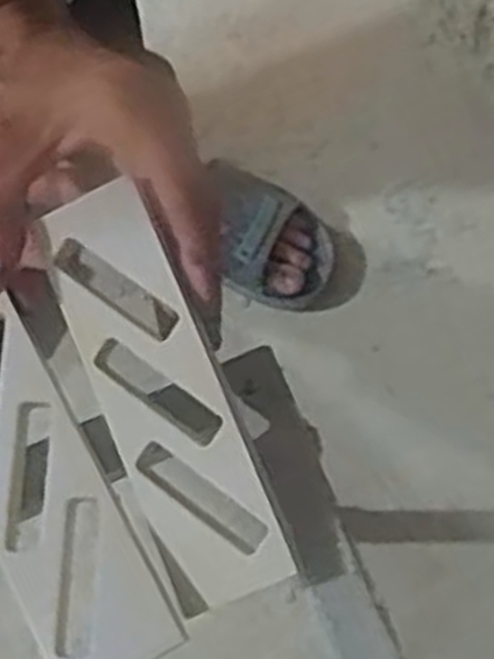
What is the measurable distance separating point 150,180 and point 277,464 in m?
0.10

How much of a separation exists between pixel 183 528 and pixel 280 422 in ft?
0.15

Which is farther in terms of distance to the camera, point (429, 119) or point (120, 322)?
point (429, 119)

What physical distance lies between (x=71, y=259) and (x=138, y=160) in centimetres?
4.0

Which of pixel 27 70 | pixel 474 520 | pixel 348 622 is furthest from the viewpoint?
pixel 474 520

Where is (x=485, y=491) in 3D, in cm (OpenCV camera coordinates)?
(19.0, 12.9, 78.2)

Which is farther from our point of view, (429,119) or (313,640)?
(429,119)

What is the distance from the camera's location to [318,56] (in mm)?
949

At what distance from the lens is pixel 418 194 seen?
2.883ft

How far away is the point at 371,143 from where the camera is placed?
0.90 m

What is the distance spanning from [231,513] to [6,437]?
0.257 feet

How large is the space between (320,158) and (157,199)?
59.0 centimetres

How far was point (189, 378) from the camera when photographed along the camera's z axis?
12.52 inches

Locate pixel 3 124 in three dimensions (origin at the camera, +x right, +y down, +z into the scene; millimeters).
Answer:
(-83, -70, 342)

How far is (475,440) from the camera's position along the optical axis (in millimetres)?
803

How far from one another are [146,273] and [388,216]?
58.6cm

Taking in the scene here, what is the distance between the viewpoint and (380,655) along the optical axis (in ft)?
0.99

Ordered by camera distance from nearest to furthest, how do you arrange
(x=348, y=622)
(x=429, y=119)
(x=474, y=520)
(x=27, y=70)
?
(x=348, y=622) < (x=27, y=70) < (x=474, y=520) < (x=429, y=119)

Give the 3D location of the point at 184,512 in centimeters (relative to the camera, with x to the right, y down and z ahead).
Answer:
(-2.0, 5.8, 31.6)

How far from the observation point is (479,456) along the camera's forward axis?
2.608 ft

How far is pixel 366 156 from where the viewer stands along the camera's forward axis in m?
0.90

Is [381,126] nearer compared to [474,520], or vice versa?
[474,520]

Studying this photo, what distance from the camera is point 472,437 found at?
80.4 cm
